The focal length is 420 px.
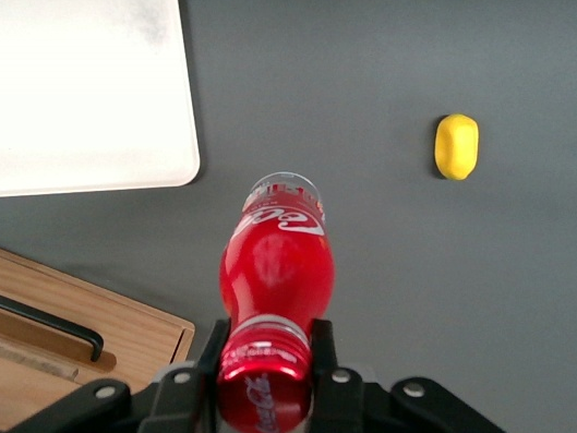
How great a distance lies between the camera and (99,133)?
0.52 meters

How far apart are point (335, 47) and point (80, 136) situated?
0.33 m

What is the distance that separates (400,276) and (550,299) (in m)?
0.23

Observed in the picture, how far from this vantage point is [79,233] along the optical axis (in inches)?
22.35

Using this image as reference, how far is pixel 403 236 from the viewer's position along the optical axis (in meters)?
0.58

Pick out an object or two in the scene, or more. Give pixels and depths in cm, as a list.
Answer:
- coke bottle (275, 265): 16.1 cm
- wooden drawer cabinet (26, 326): 47.6 cm
- pale cream-pink tray (59, 74): 48.8 cm

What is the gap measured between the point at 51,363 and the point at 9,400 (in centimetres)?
5.5

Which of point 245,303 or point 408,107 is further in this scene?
point 408,107

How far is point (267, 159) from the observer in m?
0.53

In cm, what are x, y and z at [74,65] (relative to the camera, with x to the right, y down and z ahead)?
(-25.0, -17.6, 48.4)

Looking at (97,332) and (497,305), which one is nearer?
(97,332)

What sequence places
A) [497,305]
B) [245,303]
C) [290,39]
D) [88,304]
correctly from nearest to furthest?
[245,303] → [290,39] → [88,304] → [497,305]

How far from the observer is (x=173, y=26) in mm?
468

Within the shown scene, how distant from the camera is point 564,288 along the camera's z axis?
61.3 cm

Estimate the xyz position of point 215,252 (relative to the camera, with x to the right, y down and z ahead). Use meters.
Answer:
(-0.100, 0.049, 0.581)

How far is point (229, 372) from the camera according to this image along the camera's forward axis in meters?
0.12

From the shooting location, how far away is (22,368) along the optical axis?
435 millimetres

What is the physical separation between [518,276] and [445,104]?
0.926 ft
